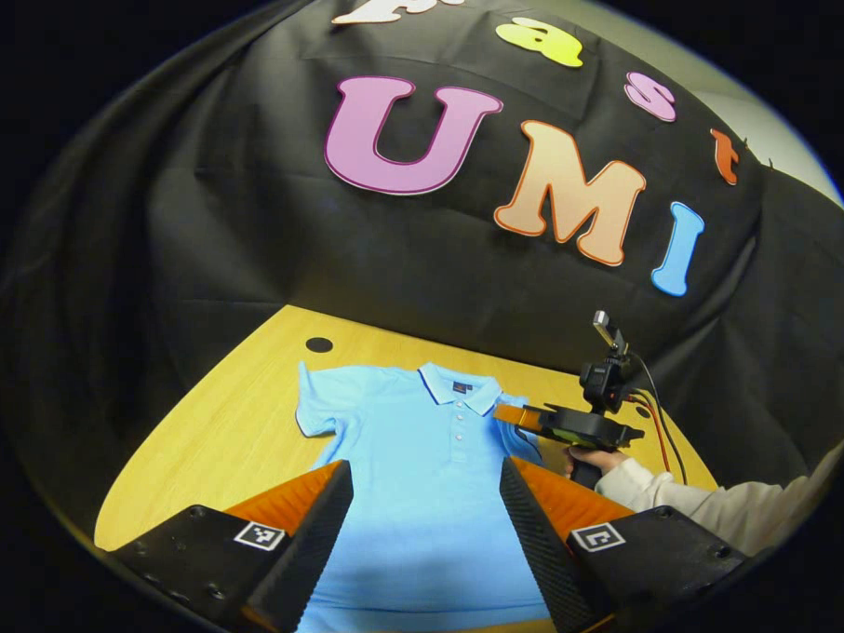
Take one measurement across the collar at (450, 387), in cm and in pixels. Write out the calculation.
Actual size ≈ 13.7 cm
Edges: (423, 381), (497, 398)
Size in pixels = √((497 − 423)² + (398 − 381)²) = 76 px
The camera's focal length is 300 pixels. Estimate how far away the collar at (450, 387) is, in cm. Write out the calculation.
Depth = focal length × actual size / size in pixels = 300 × 13.7 / 76 = 54.1 cm
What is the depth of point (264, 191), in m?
0.47
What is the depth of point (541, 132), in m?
0.41
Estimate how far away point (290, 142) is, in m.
0.42
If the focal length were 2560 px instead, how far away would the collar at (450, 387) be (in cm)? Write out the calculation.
Depth = focal length × actual size / size in pixels = 2560 × 13.7 / 76 = 461.5 cm
